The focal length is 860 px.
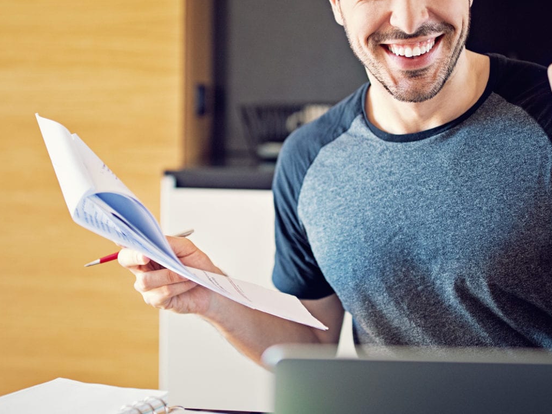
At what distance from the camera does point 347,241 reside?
134 cm

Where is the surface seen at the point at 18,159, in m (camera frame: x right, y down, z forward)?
(-0.69, -0.13, 2.28)

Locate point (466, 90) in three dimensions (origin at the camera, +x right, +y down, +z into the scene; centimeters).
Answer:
(29, -18, 133)

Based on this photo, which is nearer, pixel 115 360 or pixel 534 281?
pixel 534 281

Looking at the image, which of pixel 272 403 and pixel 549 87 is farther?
pixel 549 87

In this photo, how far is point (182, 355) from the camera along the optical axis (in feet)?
7.23

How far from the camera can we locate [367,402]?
58 cm

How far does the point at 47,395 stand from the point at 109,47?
1.43m

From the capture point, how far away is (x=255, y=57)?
8.58 ft

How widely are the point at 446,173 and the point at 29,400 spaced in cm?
68

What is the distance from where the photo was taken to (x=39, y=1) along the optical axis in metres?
2.24

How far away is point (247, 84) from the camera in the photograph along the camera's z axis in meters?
2.63

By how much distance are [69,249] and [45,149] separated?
0.89ft

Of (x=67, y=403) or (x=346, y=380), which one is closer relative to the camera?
(x=346, y=380)

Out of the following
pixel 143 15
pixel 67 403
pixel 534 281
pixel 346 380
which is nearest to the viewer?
pixel 346 380

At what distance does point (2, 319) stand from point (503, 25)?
164 centimetres

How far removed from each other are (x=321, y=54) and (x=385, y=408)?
2108mm

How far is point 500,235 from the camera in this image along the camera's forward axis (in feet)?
4.12

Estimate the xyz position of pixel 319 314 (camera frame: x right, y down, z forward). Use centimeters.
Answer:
(7, 18, 145)

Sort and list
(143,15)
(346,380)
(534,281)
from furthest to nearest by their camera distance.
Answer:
1. (143,15)
2. (534,281)
3. (346,380)

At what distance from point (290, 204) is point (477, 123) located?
34 cm

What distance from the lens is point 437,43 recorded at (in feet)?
4.17

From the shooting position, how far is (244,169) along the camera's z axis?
7.33 feet
